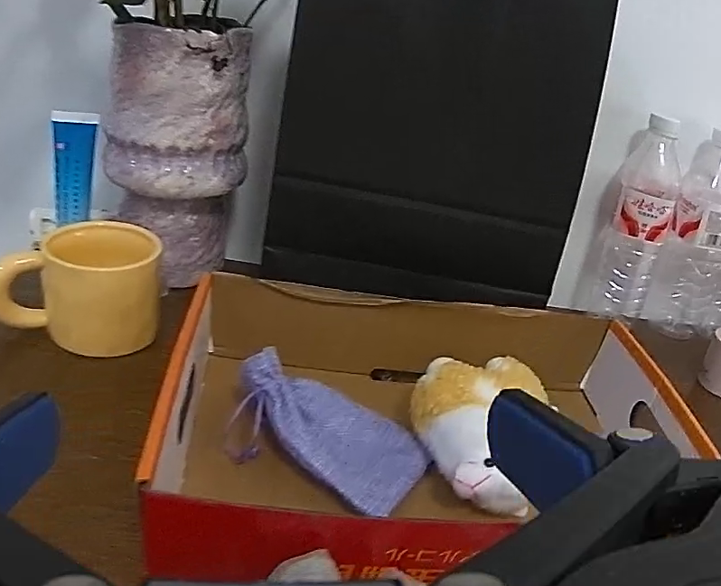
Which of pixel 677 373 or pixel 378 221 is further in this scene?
pixel 677 373

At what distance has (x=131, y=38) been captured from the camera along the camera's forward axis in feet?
1.647

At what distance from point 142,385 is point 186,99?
23.2cm

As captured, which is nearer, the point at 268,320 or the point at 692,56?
the point at 268,320

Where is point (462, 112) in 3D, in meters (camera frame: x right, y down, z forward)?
(0.083, -0.141, 0.519)

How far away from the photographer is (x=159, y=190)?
550mm

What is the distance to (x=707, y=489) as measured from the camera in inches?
3.52

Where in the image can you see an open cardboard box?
(182, 383)

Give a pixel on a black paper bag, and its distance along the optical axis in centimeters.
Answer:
(440, 121), 52.2 centimeters

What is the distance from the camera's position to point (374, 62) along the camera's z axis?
1.667 ft

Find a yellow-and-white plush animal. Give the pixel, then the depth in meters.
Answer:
(463, 419), 0.414 meters

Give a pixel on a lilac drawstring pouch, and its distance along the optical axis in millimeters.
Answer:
(327, 437), 430 millimeters

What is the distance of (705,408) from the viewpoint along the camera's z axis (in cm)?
56.7

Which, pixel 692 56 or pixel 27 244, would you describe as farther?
pixel 27 244

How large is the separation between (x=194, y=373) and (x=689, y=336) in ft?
1.804

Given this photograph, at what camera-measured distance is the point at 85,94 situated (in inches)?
25.23

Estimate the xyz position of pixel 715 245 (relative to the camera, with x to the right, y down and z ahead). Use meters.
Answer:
(0.374, -0.042, 0.639)

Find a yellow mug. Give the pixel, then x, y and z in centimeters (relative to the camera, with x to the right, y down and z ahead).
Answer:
(97, 288), at (-19.0, -0.1, 46.3)

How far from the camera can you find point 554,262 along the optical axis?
22.11 inches

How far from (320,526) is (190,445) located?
153 millimetres

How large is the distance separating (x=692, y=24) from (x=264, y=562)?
62.8 cm

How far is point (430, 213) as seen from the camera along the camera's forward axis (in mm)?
553
